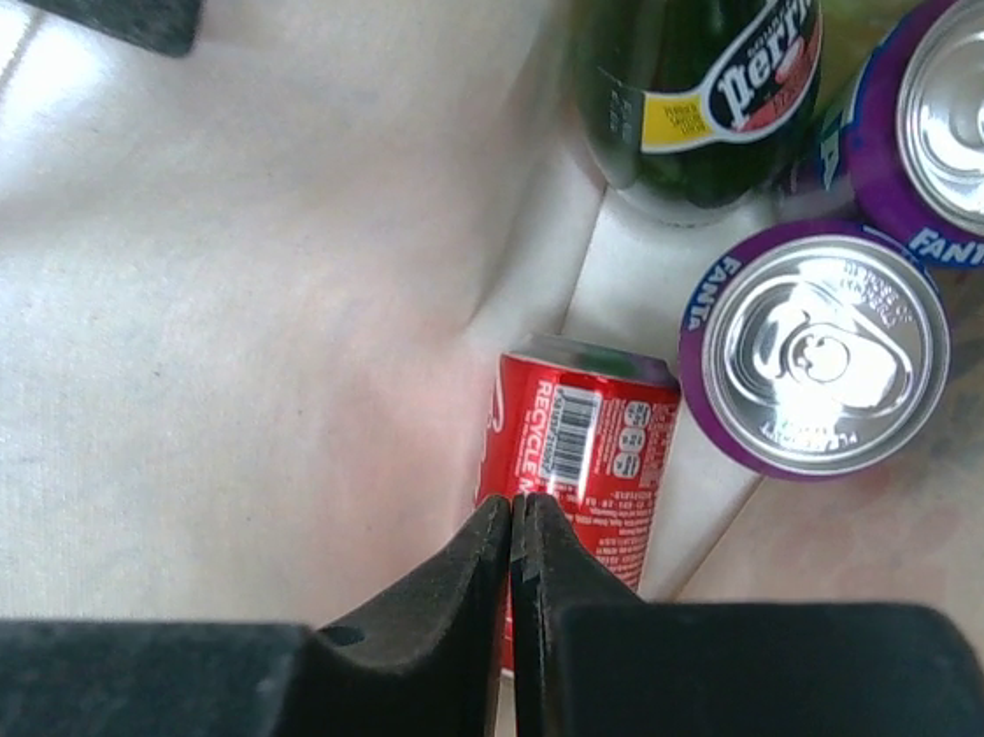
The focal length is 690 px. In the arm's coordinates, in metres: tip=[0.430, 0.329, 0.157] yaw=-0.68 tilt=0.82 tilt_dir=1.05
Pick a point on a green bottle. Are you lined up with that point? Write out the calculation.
Green bottle: at (697, 92)
Spot straight below the gripper: (558, 464)
Error right in the picture ~ 0.038 m
Error up in the picture ~ 0.090 m
Picture right, in the arm's axes = (cos(yaw), sin(yaw)) = (cos(-0.68), sin(-0.68)) = (0.778, -0.629)
Picture up, in the arm's axes = (-sin(yaw), cos(yaw)) = (0.629, 0.778)
Move = error right * picture right + error up * picture up = 0.038 * (0.778, -0.629) + 0.090 * (0.629, 0.778) = (0.086, 0.046) m
Goal = tip + move = (0.430, 0.329) + (0.086, 0.046) = (0.516, 0.375) m
Distance to move = sqrt(0.086**2 + 0.046**2) = 0.098 m
Lined up (within 0.02 m)? 0.098 >= 0.02, so no
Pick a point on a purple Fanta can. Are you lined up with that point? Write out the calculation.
Purple Fanta can: at (814, 337)
Spot straight below the gripper: (558, 464)
Error right in the picture ~ 0.066 m
Error up in the picture ~ 0.036 m
Picture right, in the arm's axes = (cos(yaw), sin(yaw)) = (cos(-0.68), sin(-0.68)) = (0.778, -0.629)
Picture up, in the arm's axes = (-sin(yaw), cos(yaw)) = (0.629, 0.778)
Move = error right * picture right + error up * picture up = 0.066 * (0.778, -0.629) + 0.036 * (0.629, 0.778) = (0.074, -0.014) m
Goal = tip + move = (0.430, 0.329) + (0.074, -0.014) = (0.504, 0.315) m
Distance to move = sqrt(0.074**2 + (-0.014)**2) = 0.075 m
Lined up (within 0.02 m)? 0.075 >= 0.02, so no
